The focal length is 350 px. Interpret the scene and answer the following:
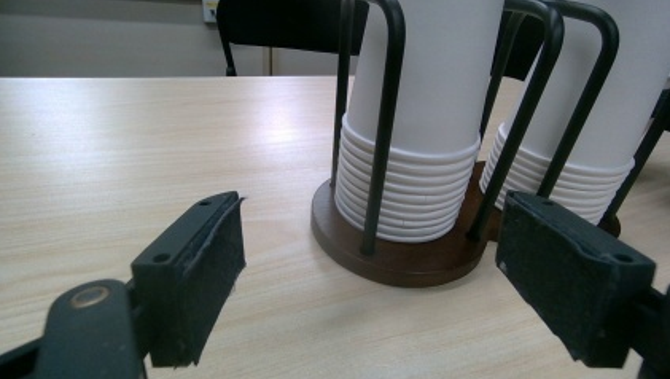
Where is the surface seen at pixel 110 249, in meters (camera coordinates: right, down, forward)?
(-0.119, 0.032, 0.183)

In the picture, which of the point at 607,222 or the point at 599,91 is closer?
the point at 599,91

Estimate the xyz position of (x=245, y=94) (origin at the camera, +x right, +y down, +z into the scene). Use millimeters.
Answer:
(-109, -116, 422)

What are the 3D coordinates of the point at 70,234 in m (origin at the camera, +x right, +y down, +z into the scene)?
(-0.146, 0.025, 0.190)

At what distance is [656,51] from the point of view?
0.160 m

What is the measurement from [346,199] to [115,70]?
150.3cm

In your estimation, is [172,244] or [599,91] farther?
[599,91]

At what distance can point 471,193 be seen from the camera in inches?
9.39

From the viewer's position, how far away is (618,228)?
21.8 cm

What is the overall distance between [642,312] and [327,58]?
5.472 feet

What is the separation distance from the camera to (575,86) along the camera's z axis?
0.574ft

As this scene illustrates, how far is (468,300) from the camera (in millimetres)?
174

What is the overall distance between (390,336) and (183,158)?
0.208 m

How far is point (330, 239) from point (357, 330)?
0.166ft

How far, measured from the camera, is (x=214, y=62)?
4.746ft

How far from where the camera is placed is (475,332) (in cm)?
15.8

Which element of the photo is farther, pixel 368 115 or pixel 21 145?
pixel 21 145

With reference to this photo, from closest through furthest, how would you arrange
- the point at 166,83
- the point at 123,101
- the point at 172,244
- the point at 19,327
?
1. the point at 172,244
2. the point at 19,327
3. the point at 123,101
4. the point at 166,83

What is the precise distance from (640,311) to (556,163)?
140 mm

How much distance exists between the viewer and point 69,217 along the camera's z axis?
0.662 ft

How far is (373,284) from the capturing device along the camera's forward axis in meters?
0.177

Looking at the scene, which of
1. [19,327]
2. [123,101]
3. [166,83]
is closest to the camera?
[19,327]

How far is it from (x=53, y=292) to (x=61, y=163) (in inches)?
5.38
